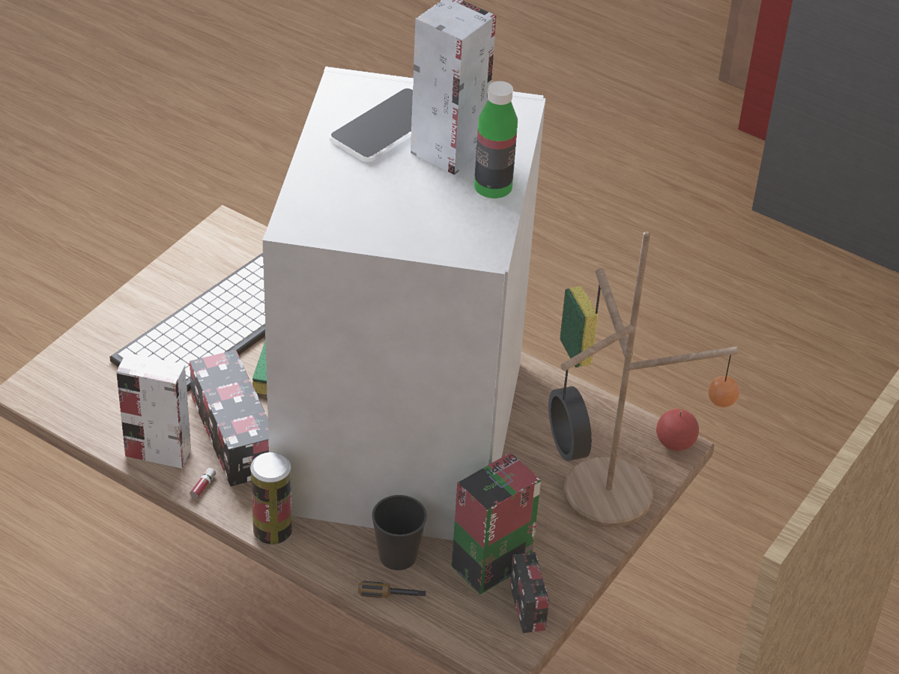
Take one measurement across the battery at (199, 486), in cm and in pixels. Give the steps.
Physical span ≈ 5.1 cm
Edge pixels: (192, 497), (213, 469)
Apparent span = √((213 - 192)² + (497 - 469)²) = 35 px
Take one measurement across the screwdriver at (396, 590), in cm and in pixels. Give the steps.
Physical span ≈ 8.9 cm
Edge pixels: (358, 588), (425, 593)
Apparent span = √((425 - 358)² + (593 - 588)²) = 67 px
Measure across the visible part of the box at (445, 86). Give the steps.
Physical span ≈ 9.3 cm
Edge pixels: (412, 85), (487, 88)
Apparent span = √((487 - 412)² + (88 - 85)²) = 75 px
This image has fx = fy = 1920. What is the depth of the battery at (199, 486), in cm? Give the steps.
Distance = focal length · physical span / apparent span = 1920 · 5.1 / 35 = 279.8 cm
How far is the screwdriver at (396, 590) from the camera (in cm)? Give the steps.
Distance = focal length · physical span / apparent span = 1920 · 8.9 / 67 = 255.0 cm
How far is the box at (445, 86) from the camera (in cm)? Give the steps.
Distance = focal length · physical span / apparent span = 1920 · 9.3 / 75 = 238.1 cm
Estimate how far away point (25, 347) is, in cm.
378.8
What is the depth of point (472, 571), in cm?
254.5
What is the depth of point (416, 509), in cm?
256.9
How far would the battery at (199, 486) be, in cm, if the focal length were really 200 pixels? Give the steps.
Distance = focal length · physical span / apparent span = 200 · 5.1 / 35 = 29.1 cm
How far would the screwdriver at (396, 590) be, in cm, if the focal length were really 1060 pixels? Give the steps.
Distance = focal length · physical span / apparent span = 1060 · 8.9 / 67 = 140.8 cm
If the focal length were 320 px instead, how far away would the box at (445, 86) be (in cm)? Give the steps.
Distance = focal length · physical span / apparent span = 320 · 9.3 / 75 = 39.7 cm
